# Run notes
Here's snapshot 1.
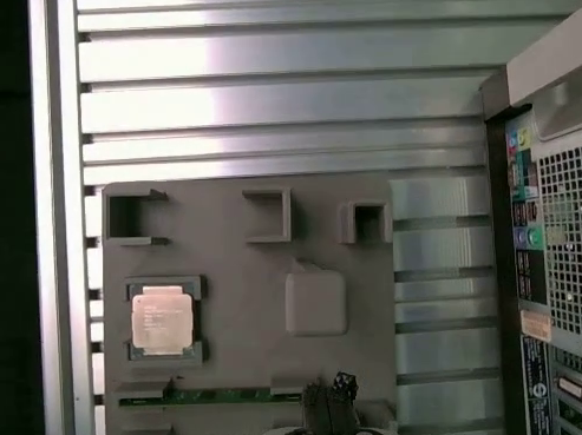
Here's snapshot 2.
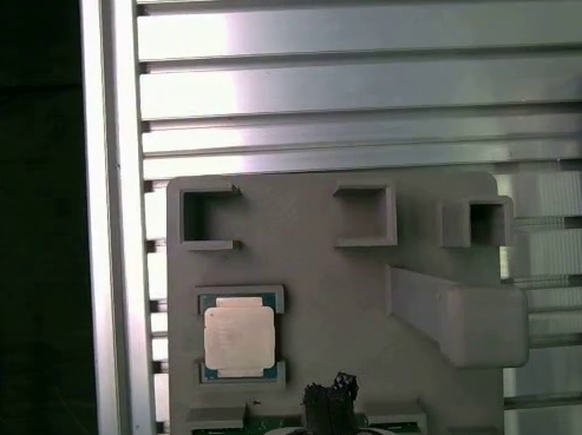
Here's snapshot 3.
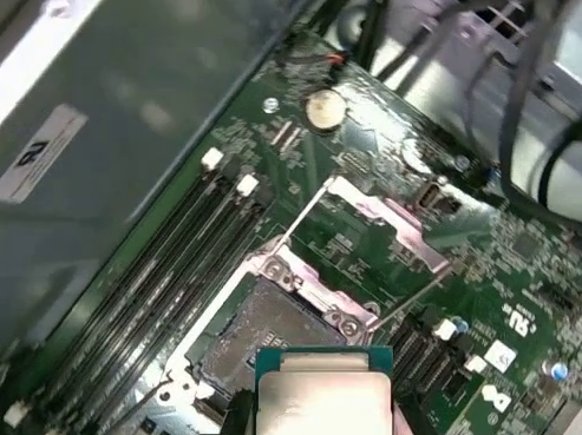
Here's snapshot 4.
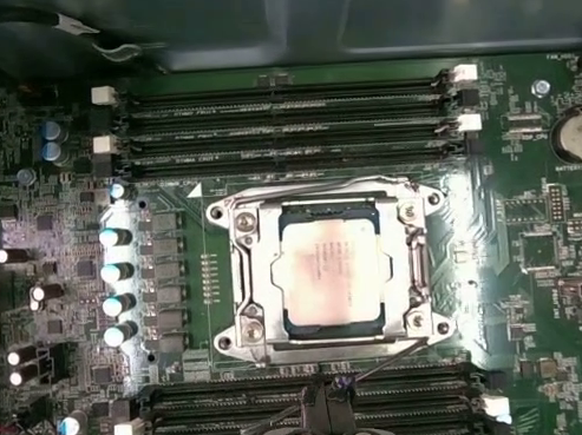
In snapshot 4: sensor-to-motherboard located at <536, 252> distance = 20.5 cm
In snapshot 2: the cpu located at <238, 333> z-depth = 28.7 cm
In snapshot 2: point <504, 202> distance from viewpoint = 27.0 cm
